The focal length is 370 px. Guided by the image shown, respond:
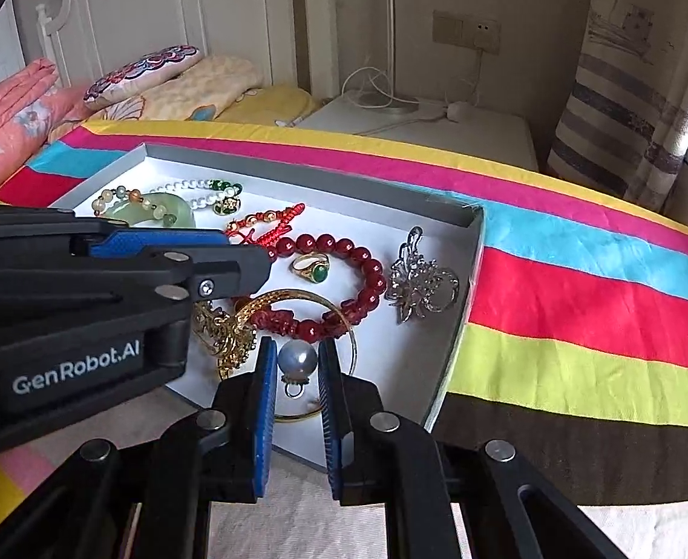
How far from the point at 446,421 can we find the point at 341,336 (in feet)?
0.21

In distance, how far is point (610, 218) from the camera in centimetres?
26.3

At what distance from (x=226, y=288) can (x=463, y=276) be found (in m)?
0.12

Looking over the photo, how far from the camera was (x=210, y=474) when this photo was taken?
0.209 feet

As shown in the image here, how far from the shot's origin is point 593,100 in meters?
0.50

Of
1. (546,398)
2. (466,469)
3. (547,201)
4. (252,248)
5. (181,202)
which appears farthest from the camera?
(547,201)

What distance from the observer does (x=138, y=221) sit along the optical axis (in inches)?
9.37

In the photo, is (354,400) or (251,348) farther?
(251,348)

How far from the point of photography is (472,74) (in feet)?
2.69

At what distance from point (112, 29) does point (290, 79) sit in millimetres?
818

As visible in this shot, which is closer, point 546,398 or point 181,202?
point 546,398

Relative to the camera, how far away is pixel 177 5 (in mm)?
876

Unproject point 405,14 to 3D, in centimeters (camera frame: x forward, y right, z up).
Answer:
(77.1, 18.0, 66.7)

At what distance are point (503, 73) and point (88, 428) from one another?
3.382ft

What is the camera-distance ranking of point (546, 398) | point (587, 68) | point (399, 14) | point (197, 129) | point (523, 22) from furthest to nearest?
point (399, 14)
point (523, 22)
point (587, 68)
point (197, 129)
point (546, 398)

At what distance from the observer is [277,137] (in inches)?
14.01

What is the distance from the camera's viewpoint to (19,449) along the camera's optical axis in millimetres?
117

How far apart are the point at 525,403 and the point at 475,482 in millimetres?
105

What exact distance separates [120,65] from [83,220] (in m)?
1.49

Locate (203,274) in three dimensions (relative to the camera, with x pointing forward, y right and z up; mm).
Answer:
(91, -36, 1)

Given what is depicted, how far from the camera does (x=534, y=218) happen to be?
0.850 feet

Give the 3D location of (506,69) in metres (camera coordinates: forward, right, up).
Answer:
(0.778, 0.434, 0.519)

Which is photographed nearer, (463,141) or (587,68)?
(587,68)
